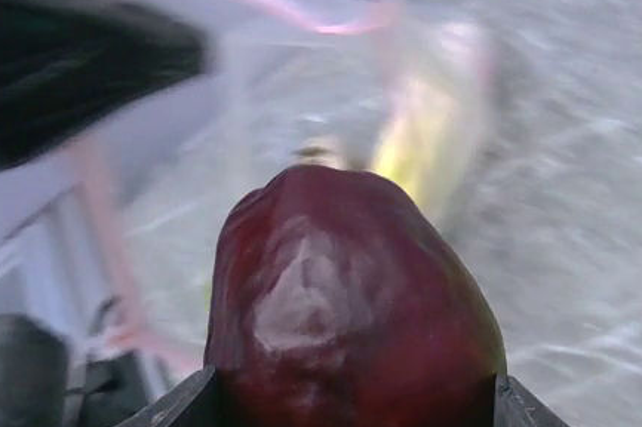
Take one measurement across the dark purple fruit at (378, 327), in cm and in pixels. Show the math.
Actual size ~ 6.3 cm
Opposite edges: (212, 365), (487, 303)
Apparent size = sqrt((487 - 212)**2 + (365 - 303)**2) = 282 px
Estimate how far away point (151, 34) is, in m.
0.208
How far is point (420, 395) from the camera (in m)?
0.131
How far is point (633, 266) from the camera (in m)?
0.364
